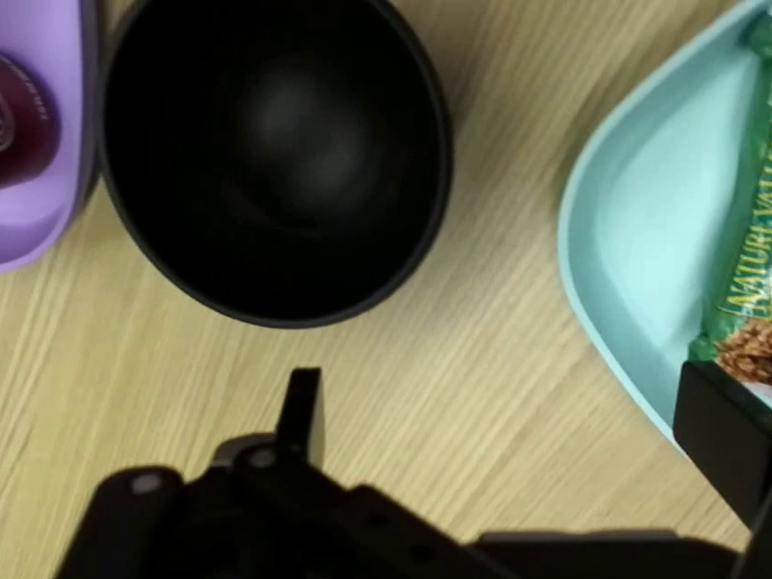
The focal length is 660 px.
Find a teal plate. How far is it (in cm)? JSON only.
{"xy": [632, 207], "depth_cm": 25.4}
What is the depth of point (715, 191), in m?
0.25
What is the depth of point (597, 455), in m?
0.30
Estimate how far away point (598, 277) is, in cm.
26.6
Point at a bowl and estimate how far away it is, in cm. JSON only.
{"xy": [272, 180], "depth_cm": 26.7}
